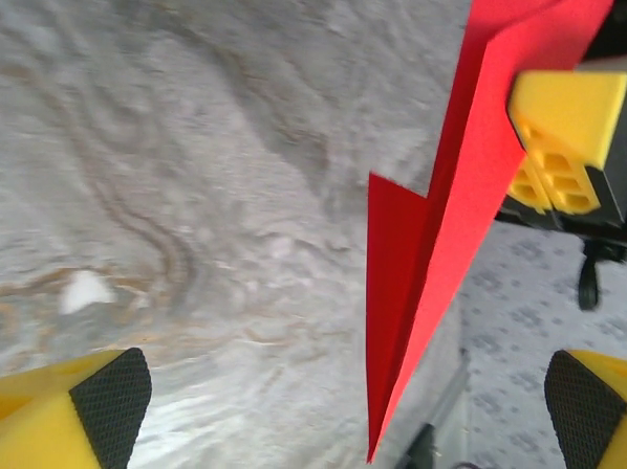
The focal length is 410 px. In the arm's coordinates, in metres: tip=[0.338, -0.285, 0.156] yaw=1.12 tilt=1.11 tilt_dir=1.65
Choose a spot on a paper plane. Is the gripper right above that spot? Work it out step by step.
Paper plane: at (451, 228)
Going straight down, the gripper lands at: (47, 309)
Offset right in the image ~ 0.046 m
Offset up in the image ~ 0.032 m
Image right, in the arm's axes = (cos(yaw), sin(yaw)) = (cos(1.12), sin(1.12)) = (0.436, 0.900)
Image up, in the arm's axes = (-sin(yaw), cos(yaw)) = (-0.900, 0.436)
Move = offset right * image right + offset up * image up = 0.046 * (0.436, 0.900) + 0.032 * (-0.900, 0.436) = (-0.009, 0.055) m
Target = tip + move = (0.338, -0.285) + (-0.009, 0.055) = (0.329, -0.230) m
Distance to move = sqrt((-0.009)**2 + 0.055**2) = 0.056 m
Lined up (within 0.02 m)? 0.056 >= 0.02, so no
